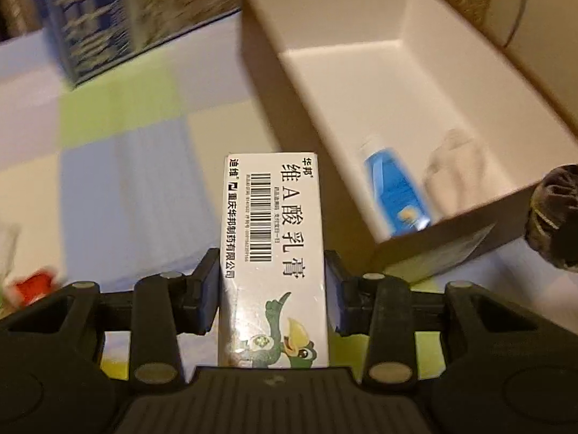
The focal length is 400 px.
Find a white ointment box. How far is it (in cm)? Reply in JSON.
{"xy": [273, 244], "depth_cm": 14.3}
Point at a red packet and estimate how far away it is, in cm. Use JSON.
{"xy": [33, 285], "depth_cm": 27.2}
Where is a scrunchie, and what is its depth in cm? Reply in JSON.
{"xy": [569, 207], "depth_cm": 16.6}
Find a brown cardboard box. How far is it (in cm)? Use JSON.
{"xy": [391, 77], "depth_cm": 50.3}
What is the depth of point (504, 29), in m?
0.81
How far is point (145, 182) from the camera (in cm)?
37.6
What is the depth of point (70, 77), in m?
0.44
